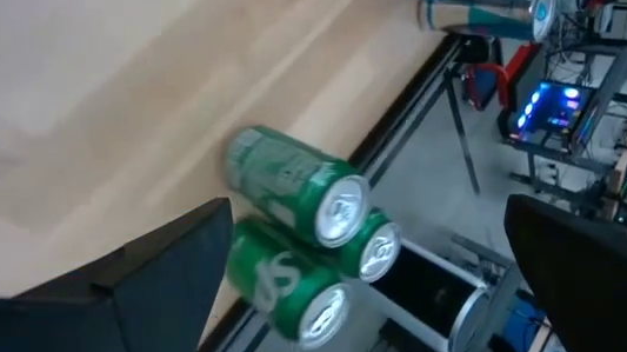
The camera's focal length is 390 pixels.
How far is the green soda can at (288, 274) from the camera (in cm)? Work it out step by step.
Real size ≈ 5.6 cm
Opposite edges: (262, 313), (304, 253)
Size in the image = √((304 − 262)² + (313 − 253)²) = 73 px
Distance from the camera = focal length × real size / size in the image = 390 × 5.6 / 73 = 29.9 cm
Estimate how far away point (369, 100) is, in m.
0.45
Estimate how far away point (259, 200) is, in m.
0.29
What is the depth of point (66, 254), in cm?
26.7
